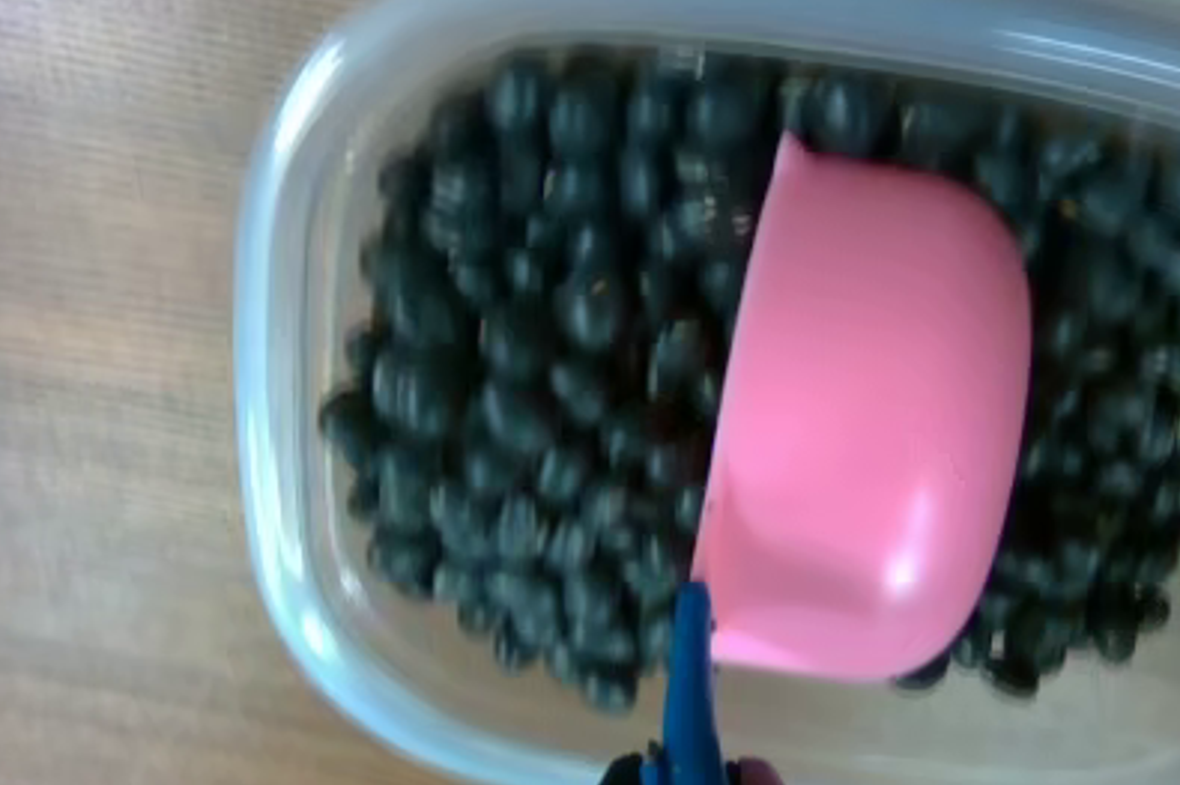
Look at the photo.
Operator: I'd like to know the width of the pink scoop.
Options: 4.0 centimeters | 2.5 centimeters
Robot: 4.0 centimeters
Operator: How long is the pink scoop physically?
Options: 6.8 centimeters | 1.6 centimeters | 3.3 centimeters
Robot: 6.8 centimeters
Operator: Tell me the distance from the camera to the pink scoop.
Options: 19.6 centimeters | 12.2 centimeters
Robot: 12.2 centimeters
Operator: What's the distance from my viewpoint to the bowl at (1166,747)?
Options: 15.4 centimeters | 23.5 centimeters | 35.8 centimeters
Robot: 23.5 centimeters
